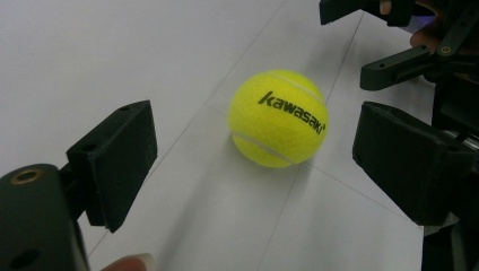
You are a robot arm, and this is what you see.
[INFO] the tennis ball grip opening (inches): 2.3
